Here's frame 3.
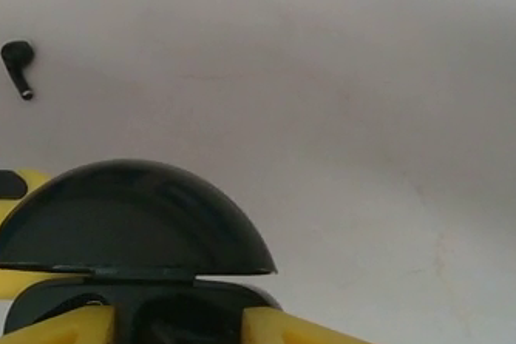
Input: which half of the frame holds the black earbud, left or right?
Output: left
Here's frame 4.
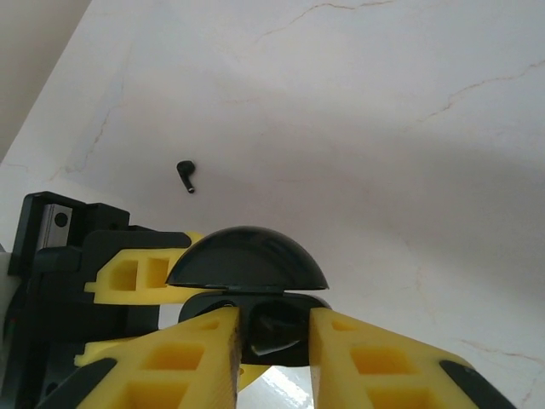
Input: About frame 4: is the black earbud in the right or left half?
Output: left
